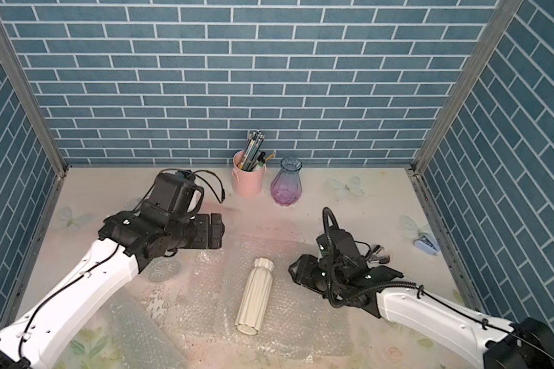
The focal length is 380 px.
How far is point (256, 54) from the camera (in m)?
0.973
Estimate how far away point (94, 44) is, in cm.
95.1
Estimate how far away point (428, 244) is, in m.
1.030
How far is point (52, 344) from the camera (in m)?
0.432
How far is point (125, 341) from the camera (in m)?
0.813
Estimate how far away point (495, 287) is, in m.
0.931
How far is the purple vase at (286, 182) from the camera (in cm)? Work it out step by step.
Edge pixels: (286, 156), (286, 207)
Real size ≈ 15.1 cm
Size in the image = 207 − 156 = 51 px
Depth = focal length × real size ÷ size in the image = 380 × 15.1 ÷ 51 = 112.5 cm
